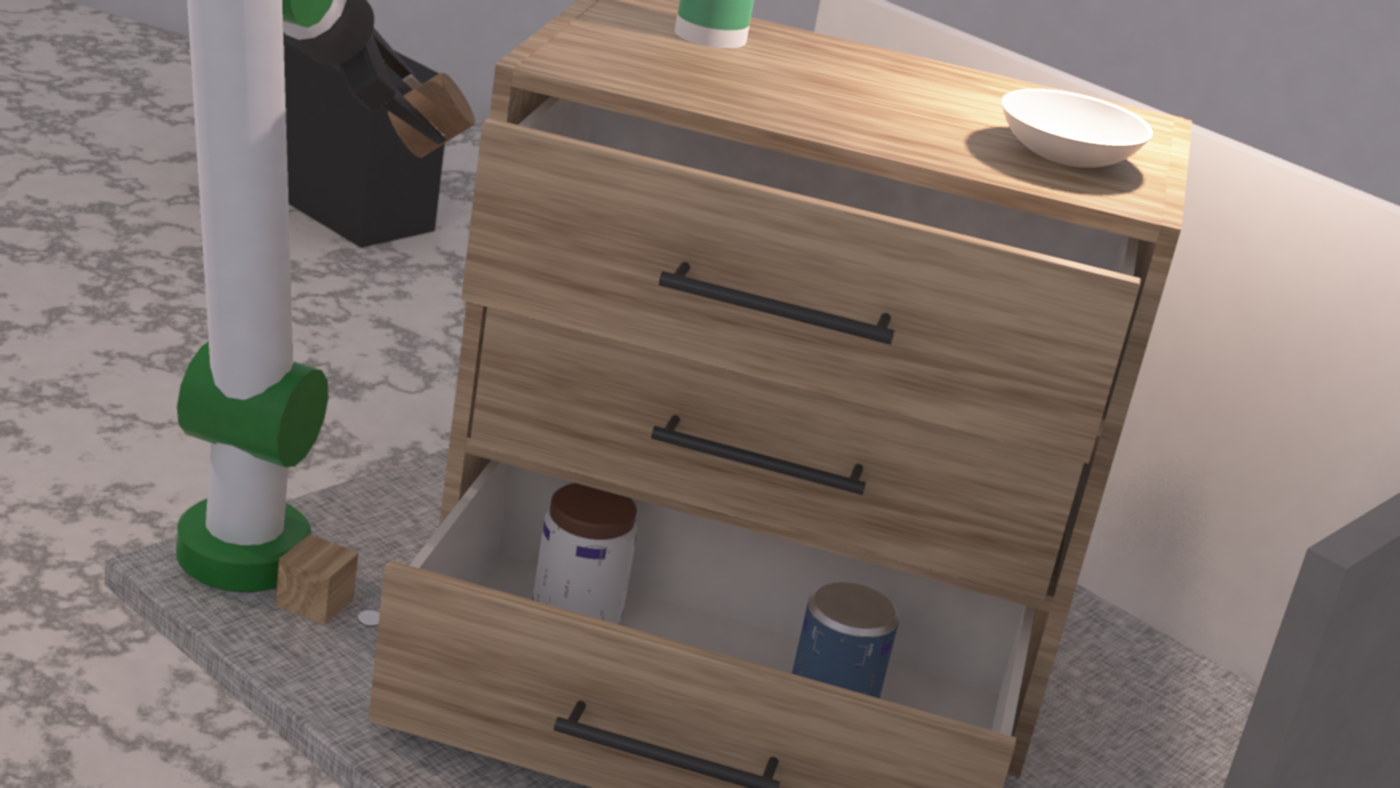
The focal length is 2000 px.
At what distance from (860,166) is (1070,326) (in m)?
0.199

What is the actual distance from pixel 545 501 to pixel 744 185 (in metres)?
0.450

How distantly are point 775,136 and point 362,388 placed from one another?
2.391 meters

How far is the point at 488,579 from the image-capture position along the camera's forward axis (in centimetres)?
174.0

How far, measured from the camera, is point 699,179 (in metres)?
1.405

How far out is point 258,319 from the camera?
5.180 feet

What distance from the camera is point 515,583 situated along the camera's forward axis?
174.1cm

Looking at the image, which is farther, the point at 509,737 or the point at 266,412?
the point at 266,412

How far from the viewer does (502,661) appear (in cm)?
148.5

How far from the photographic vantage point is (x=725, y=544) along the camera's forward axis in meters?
1.718

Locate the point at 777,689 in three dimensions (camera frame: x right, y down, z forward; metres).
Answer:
(0.056, 0.212, 1.435)

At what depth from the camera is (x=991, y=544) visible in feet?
5.069

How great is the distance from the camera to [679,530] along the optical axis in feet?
5.653

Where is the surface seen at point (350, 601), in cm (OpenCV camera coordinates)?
(-29.8, 17.7, 170.5)

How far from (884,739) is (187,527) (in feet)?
2.111

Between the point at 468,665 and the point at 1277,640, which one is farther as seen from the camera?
the point at 468,665

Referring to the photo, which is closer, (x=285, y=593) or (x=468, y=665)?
(x=468, y=665)
